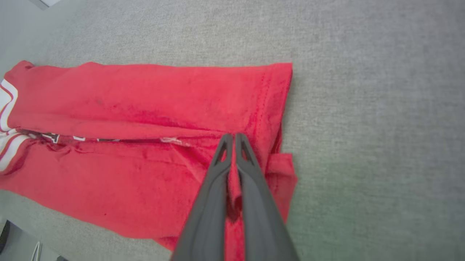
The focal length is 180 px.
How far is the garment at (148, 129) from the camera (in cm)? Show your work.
True size ≈ 14.7 cm
Edge pixels: (147, 238), (149, 65)
Size in pixels = √((149 - 147)² + (238 - 65)²) = 173 px
Distance = focal length × true size / size in pixels = 180 × 14.7 / 173 = 15.3 cm
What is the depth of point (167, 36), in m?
0.18
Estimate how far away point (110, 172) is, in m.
0.15
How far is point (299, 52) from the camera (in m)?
0.13
